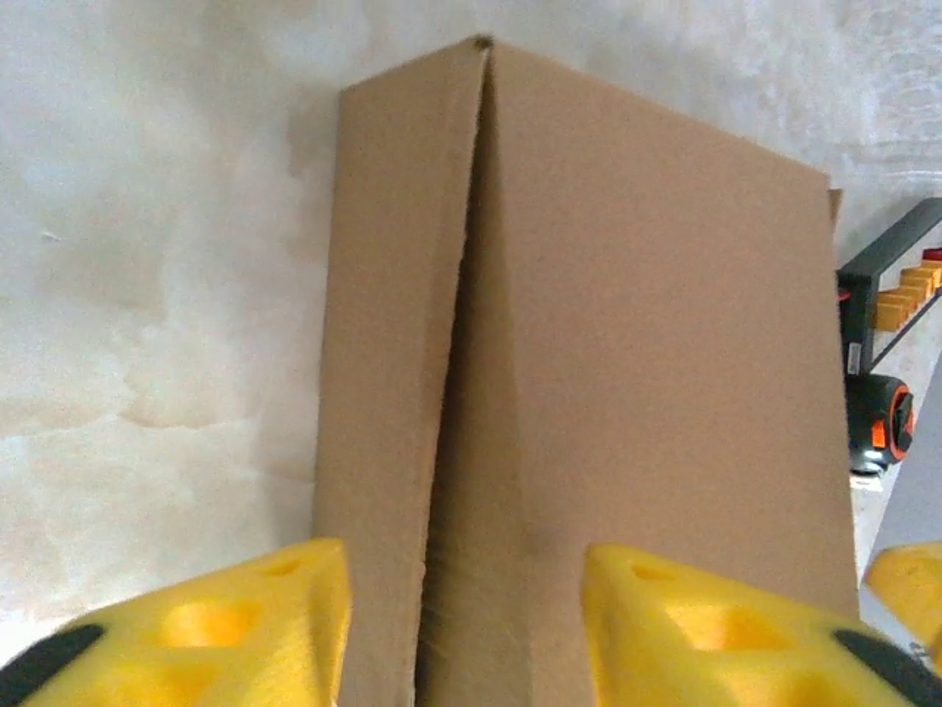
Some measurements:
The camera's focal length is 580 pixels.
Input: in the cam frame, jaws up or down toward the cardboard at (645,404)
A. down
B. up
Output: B
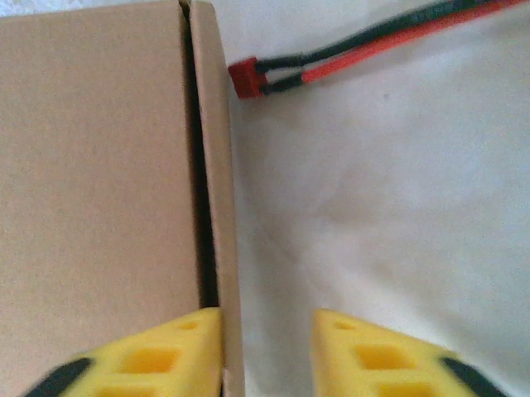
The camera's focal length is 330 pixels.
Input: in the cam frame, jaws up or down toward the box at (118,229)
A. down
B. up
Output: B
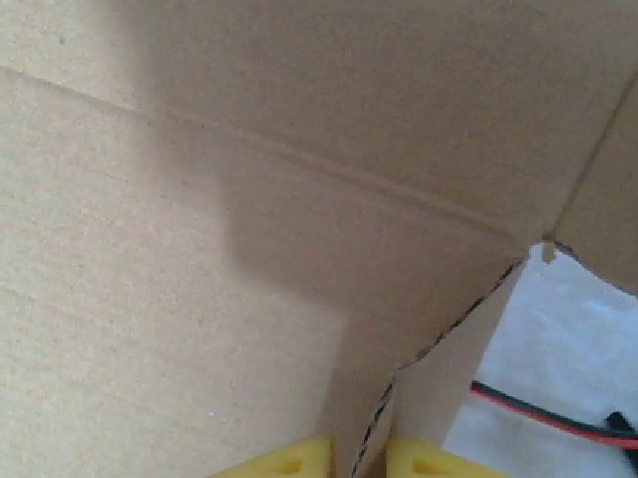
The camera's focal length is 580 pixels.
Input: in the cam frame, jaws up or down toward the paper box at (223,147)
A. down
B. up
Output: B
